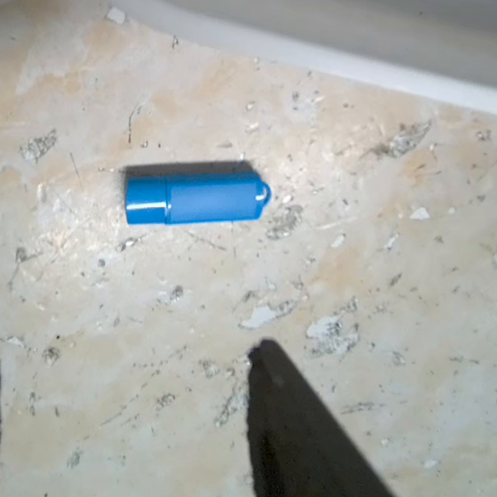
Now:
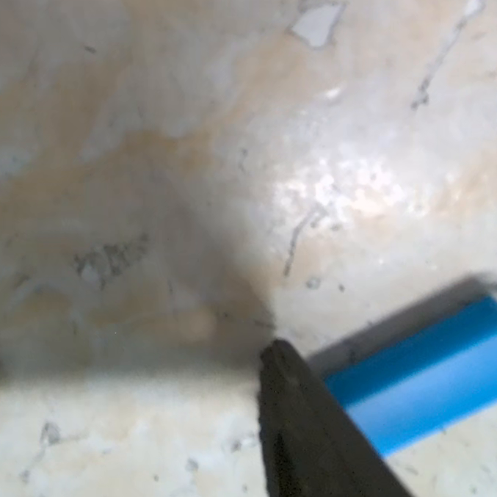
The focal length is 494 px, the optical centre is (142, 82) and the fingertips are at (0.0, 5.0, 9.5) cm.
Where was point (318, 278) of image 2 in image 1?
[146, 142]
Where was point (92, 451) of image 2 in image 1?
[45, 263]
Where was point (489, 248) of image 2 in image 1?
[228, 113]
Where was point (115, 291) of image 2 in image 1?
[43, 163]
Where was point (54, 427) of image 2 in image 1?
[22, 250]
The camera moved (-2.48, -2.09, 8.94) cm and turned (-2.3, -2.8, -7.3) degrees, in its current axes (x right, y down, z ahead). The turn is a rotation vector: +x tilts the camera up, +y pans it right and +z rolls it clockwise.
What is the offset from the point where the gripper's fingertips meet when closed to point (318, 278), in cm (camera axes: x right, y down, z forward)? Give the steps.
Same point in image 1: (146, 142)
Lens distortion: small
Without the rotation = (146, 142) rotated by (2.3, 2.8, 7.3) degrees = (164, 124)
Shift in x = 164 - 318 = -154 px
Pixels from centre = 164 - 142 = 22 px
Depth = (focal length * move right - pixels from centre * move ahead) / shift = (494 * (-2.48) - 22 * 8.94) / (-154) = (-1225.12 - 196.68) / (-154) = -1421.8 / (-154) = 9.2 cm
Right of the camera ≈ 3.3 cm
Down from the camera ≈ 3.4 cm
From the fingertips = (right, down, depth) - fingertips = (3.3, 3.4, 9.2) - (0.0, 5.0, 9.5) = (3.3, -1.6, -0.3) cm
Between the fingers? maybe
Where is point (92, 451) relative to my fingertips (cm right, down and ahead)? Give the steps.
Same point in image 1: (45, 263)
Lens distortion: small
Without the rotation = (45, 263) rotated by (2.3, 2.8, 7.3) degrees = (51, 227)
Shift in y = 227 - 451 = -224 px
Pixels from centre = 227 - 82 = 145 px
Depth = (focal length * move down - pixels from centre * move ahead) / shift = (494 * (-2.09) - 145 * 8.94) / (-224) = (-1032.46 - 1296.3) / (-224) = -2328.76 / (-224) = 10.4 cm
Right of the camera ≈ -1.0 cm
Down from the camera ≈ 7.3 cm
From the fingertips = (right, down, depth) - fingertips = (-1.0, 7.3, 10.4) - (0.0, 5.0, 9.5) = (-1.0, 2.3, 0.9) cm
Between the fingers? no
